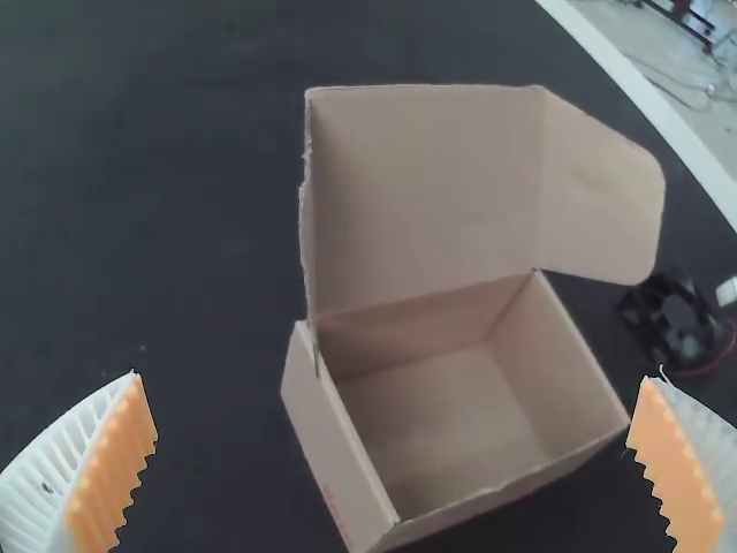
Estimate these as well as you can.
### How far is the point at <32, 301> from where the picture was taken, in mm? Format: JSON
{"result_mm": 393}

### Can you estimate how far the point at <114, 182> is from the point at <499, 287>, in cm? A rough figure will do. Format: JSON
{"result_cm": 33}

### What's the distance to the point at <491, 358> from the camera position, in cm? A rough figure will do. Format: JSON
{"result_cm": 48}

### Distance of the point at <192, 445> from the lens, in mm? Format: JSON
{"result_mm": 372}

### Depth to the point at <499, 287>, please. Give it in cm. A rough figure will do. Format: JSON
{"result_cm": 42}

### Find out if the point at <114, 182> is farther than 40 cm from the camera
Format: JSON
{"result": true}

